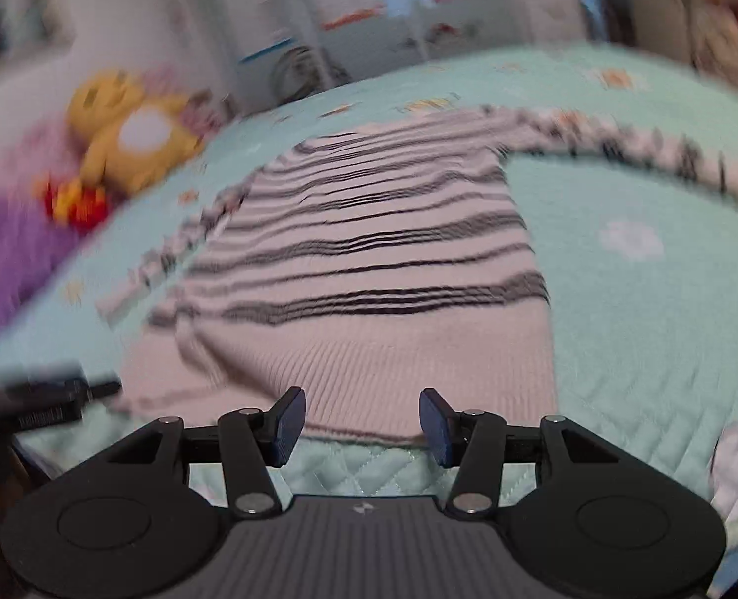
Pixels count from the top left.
which one closer to camera, pixel (456, 165) or pixel (244, 2)? Tell me briefly. Weighing pixel (456, 165) against pixel (244, 2) for camera distance, the nearer is pixel (456, 165).
Along the viewing direction, how far away is pixel (300, 188)? Tell me briefly. Pixel (300, 188) lies at roughly 19.3 inches from the camera.
How much more depth does pixel (199, 260) have than pixel (511, 579)? Tell me briefly. Relative to the camera, pixel (199, 260) is deeper than pixel (511, 579) by 14.5 inches.
